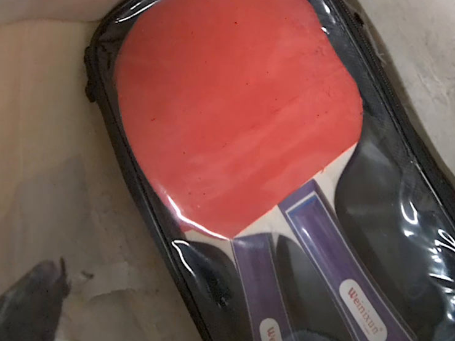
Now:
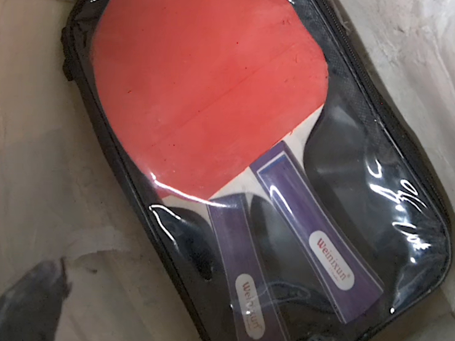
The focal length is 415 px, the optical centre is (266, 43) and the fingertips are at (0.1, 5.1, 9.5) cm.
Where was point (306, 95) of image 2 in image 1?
[339, 131]
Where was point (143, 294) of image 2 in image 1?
[161, 330]
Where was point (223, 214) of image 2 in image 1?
[248, 253]
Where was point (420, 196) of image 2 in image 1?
out of view
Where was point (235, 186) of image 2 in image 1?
[262, 225]
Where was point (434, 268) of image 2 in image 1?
out of view
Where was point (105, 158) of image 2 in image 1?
[126, 185]
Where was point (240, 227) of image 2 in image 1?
[265, 268]
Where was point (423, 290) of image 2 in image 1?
out of view
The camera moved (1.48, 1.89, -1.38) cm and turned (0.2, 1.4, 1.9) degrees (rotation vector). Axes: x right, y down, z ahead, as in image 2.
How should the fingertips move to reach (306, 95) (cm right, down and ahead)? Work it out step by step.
Match in image 1: (339, 131)
Lens distortion: small, but non-square pixels can throw off triangulation
Depth by eye: about 27.5 cm
Right of the camera: about 2.7 cm
Down from the camera: about 3.2 cm
Offset = (right, down, depth) - fingertips = (2.7, 3.2, 27.5) - (0.1, 5.1, 9.5) = (2.6, -1.9, 18.0) cm
Between the fingers? no
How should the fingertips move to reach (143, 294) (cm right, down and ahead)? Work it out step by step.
Match in image 1: (161, 330)
Lens distortion: small
Without the rotation = (161, 330) rotated by (-0.2, -1.4, -1.9) degrees = (160, 337)
Disparity in y = 337 - 294 = 43 px
Pixels from centre = 337 - 43 = 294 px
Depth = (focal length * move down - pixels from centre * move ahead) / disparity = (415 * 1.89 - 294 * (-1.38)) / 43 = (784.35 - (-405.72)) / 43 = 1190.07 / 43 = 27.7 cm
Right of the camera: about -8.2 cm
Down from the camera: about 15.6 cm
Offset = (right, down, depth) - fingertips = (-8.2, 15.6, 27.7) - (0.1, 5.1, 9.5) = (-8.3, 10.5, 18.2) cm
Between the fingers? no
